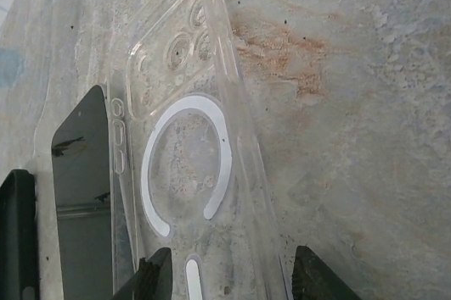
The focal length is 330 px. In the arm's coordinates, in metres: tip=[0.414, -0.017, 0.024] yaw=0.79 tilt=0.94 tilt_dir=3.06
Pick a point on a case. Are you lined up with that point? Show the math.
Case: pixel (188, 166)
Going straight down, the gripper lands at: (266, 259)
Error right in the picture ≈ -0.037 m
Error up in the picture ≈ 0.033 m
Picture right, in the arm's axes = (cos(yaw), sin(yaw)) = (cos(0.79), sin(0.79)) = (0.704, 0.710)
Picture up, in the arm's axes = (-sin(yaw), cos(yaw)) = (-0.710, 0.704)
Move = error right × picture right + error up × picture up = -0.037 × (0.704, 0.710) + 0.033 × (-0.710, 0.704) = (-0.049, -0.003) m
Goal = tip + move = (0.414, -0.017) + (-0.049, -0.003) = (0.365, -0.020) m
Length of the move = √((-0.049)² + (-0.003)²) = 0.049 m
Lined up (within 0.02 m)? 0.049 ≥ 0.02, so no
